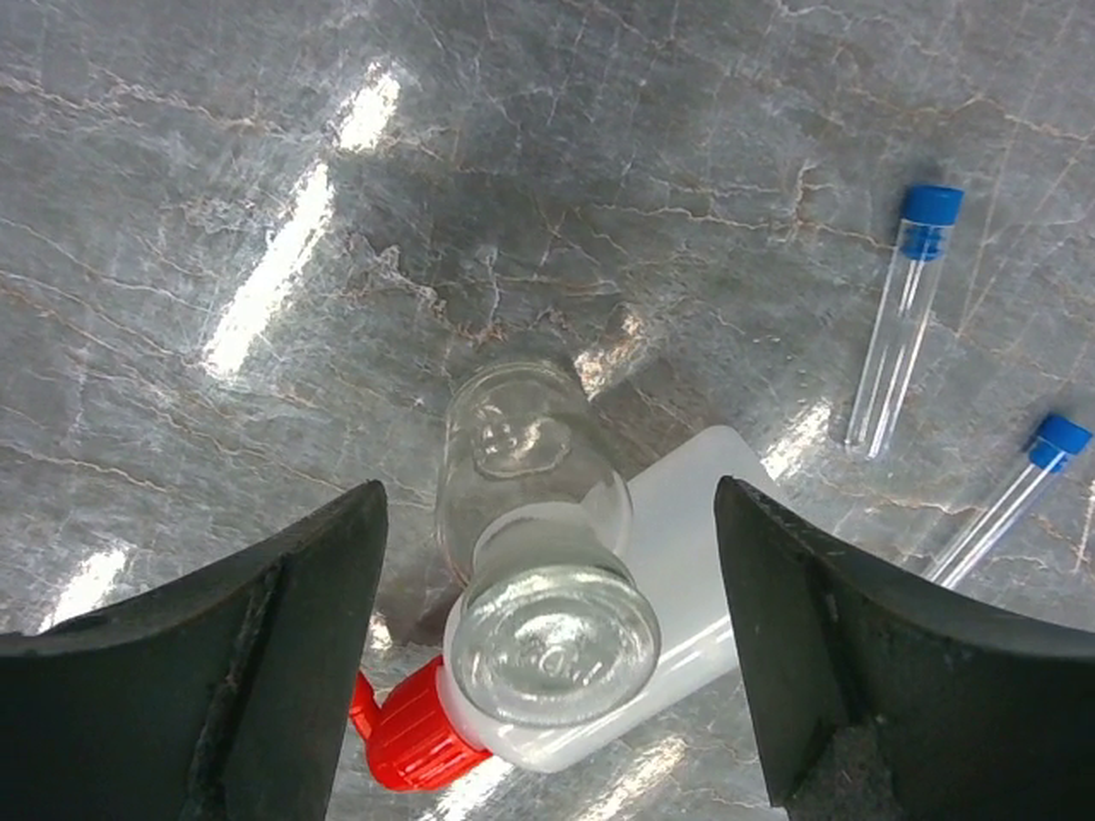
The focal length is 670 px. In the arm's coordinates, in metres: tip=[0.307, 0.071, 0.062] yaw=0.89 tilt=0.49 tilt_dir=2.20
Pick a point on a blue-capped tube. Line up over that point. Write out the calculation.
Blue-capped tube: at (933, 206)
Where the gripper would land: (549, 497)
Offset right in the picture ≈ 0.108 m
Offset up in the picture ≈ 0.056 m
Picture right, in the arm's axes = (cos(yaw), sin(yaw)) = (cos(0.89), sin(0.89)) = (0.629, 0.777)
Picture up, in the arm's axes = (-sin(yaw), cos(yaw)) = (-0.777, 0.629)
Move = offset right × picture right + offset up × picture up = 0.108 × (0.629, 0.777) + 0.056 × (-0.777, 0.629) = (0.024, 0.119) m
Goal = tip + move = (0.307, 0.071) + (0.024, 0.119) = (0.331, 0.190) m
Distance to move = √(0.024² + 0.119²) = 0.121 m
Lined up before moving (within 0.02 m)? 0.121 ≥ 0.02, so no
